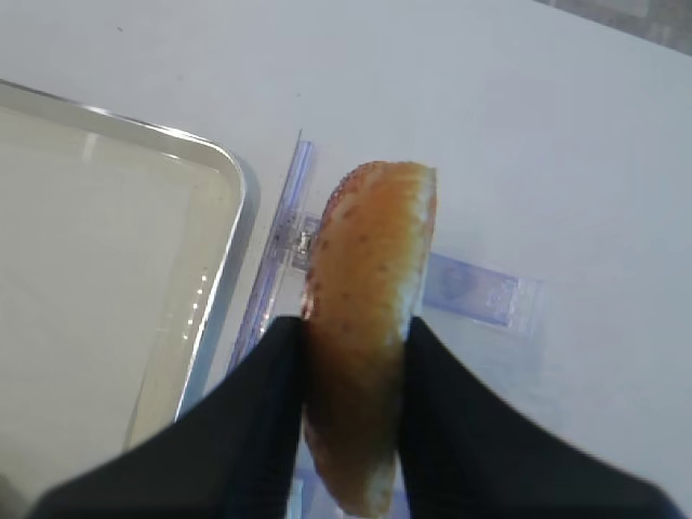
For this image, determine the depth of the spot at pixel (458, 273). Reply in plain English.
The distance between the lens and the spot at pixel (458, 273) is 34.3 centimeters.
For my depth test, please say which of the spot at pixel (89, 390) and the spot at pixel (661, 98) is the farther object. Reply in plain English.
Of the spot at pixel (89, 390) and the spot at pixel (661, 98), the one sitting further away is the spot at pixel (661, 98).
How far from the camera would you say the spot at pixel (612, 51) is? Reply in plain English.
The estimated depth of the spot at pixel (612, 51) from the camera is 36.8 centimeters.
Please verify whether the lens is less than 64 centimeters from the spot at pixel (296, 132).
Yes.
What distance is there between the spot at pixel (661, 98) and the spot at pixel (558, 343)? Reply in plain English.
The distance of the spot at pixel (661, 98) from the spot at pixel (558, 343) is about 18.5 centimeters.
